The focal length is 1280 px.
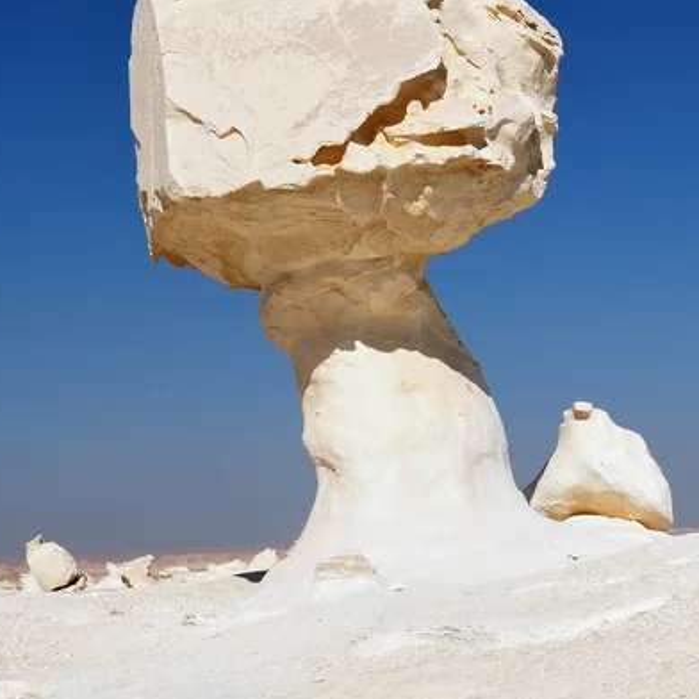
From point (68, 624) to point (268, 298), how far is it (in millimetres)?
3083

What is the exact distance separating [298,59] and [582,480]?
174 inches

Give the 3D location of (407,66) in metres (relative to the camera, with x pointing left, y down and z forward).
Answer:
(-0.38, -1.83, 8.20)

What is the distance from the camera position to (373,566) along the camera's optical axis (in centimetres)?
815

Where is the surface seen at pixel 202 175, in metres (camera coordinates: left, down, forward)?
(0.97, -1.15, 8.38)

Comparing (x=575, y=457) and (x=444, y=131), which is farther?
(x=575, y=457)

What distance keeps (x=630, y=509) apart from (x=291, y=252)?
3762 mm

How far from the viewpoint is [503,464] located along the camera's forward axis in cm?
953

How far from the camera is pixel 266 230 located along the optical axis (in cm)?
879

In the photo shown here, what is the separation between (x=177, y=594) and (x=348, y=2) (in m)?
4.15

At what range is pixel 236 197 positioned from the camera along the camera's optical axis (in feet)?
27.6

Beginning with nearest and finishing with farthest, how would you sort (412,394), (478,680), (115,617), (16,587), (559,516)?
(478,680) < (115,617) < (412,394) < (559,516) < (16,587)

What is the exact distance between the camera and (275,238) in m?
8.89

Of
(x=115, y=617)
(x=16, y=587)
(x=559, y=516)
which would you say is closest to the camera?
(x=115, y=617)

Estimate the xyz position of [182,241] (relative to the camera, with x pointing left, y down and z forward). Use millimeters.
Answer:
(1219, -789, 9294)

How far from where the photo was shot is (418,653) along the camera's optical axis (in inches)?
212

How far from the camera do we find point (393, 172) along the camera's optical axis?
8.36 metres

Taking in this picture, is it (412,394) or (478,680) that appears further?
(412,394)

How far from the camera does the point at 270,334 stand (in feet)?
31.6

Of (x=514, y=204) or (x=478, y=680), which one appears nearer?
(x=478, y=680)

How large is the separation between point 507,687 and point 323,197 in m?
4.29

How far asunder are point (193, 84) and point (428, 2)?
166 centimetres

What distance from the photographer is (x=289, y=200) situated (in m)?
8.43
